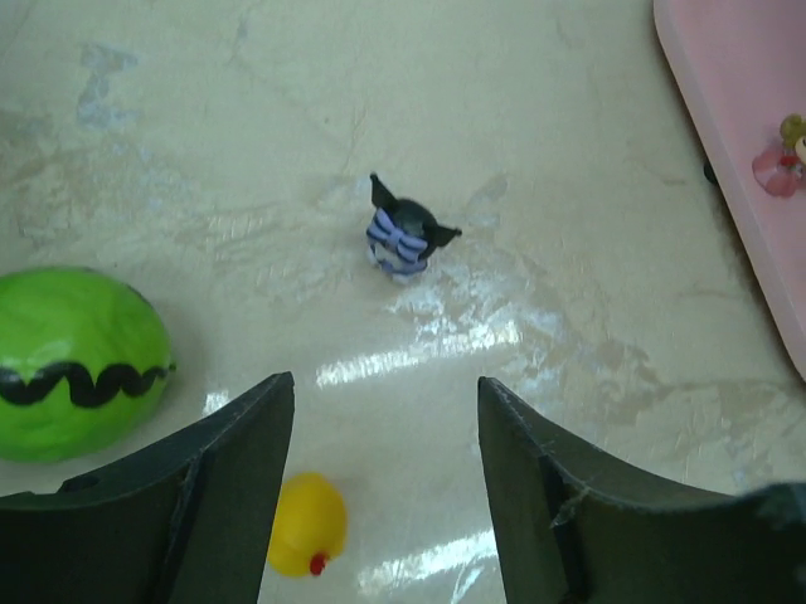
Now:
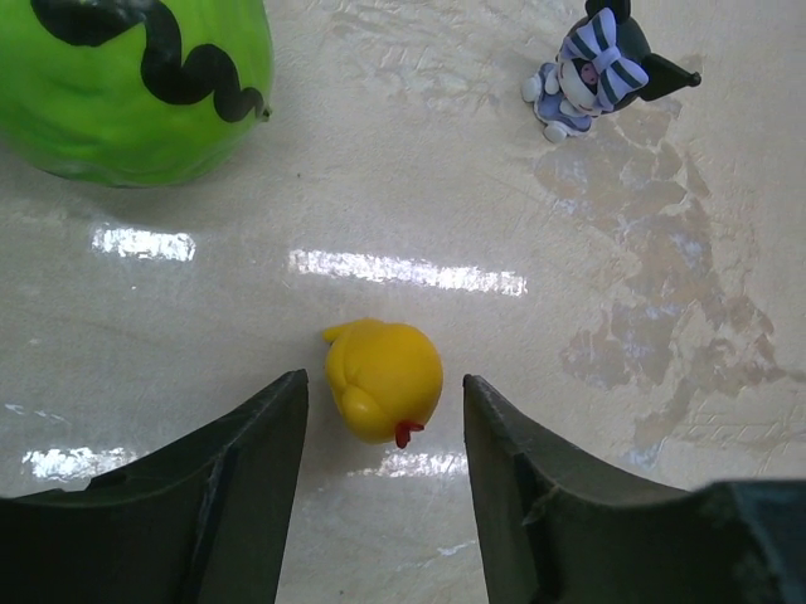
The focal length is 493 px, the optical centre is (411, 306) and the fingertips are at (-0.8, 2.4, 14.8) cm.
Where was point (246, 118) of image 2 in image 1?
[154, 385]
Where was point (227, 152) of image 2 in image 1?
[152, 405]
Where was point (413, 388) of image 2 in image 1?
[316, 527]
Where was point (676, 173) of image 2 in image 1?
[513, 267]
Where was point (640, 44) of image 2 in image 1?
[421, 212]
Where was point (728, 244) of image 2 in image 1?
[580, 304]
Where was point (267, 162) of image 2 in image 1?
[194, 386]
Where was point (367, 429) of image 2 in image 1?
[289, 567]
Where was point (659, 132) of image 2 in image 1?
[488, 243]
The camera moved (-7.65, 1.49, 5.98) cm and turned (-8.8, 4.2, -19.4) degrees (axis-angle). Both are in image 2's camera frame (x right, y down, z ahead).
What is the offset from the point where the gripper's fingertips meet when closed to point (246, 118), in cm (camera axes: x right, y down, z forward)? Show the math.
Match in image 1: (154, 385)
Lens distortion: small
Corrected for the turn = (154, 385) rotated by (8.8, -4.2, 19.4) degrees = (107, 212)
Disparity in x = 107 - 246 = -139 px
Pixels from centre = 107 - 411 = -304 px
Depth = (focal length · move right - pixels from centre · move ahead) / disparity = (493 · (-7.65) - (-304) · 5.98) / (-139) = (-3771.45 - (-1817.92)) / (-139) = -1953.53 / (-139) = 14.1 cm
Right of the camera = (x - centre x) · depth / focal length = (246 - 411) · 14.1 / 493 = -4.7 cm
Down from the camera = (y - centre y) · depth / focal length = (118 - 306) · 14.1 / 493 = -5.4 cm
From the fingertips = (right, down, depth) - fingertips = (-4.7, -5.4, 14.1) - (-0.8, 2.4, 14.8) = (-3.9, -7.8, -0.7) cm
Between the fingers? no
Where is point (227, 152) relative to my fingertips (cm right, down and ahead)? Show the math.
Match in image 1: (152, 405)
Lens distortion: small
Corrected for the turn = (152, 405) rotated by (8.8, -4.2, 19.4) degrees = (100, 231)
Disparity in x = 100 - 227 = -127 px
Pixels from centre = 100 - 411 = -311 px
Depth = (focal length · move right - pixels from centre · move ahead) / disparity = (493 · (-7.65) - (-311) · 5.98) / (-127) = (-3771.45 - (-1859.78)) / (-127) = -1911.67 / (-127) = 15.1 cm
Right of the camera = (x - centre x) · depth / focal length = (227 - 411) · 15.1 / 493 = -5.6 cm
Down from the camera = (y - centre y) · depth / focal length = (152 - 306) · 15.1 / 493 = -4.7 cm
From the fingertips = (right, down, depth) - fingertips = (-5.6, -4.7, 15.1) - (-0.8, 2.4, 14.8) = (-4.8, -7.1, 0.3) cm
Between the fingers? no
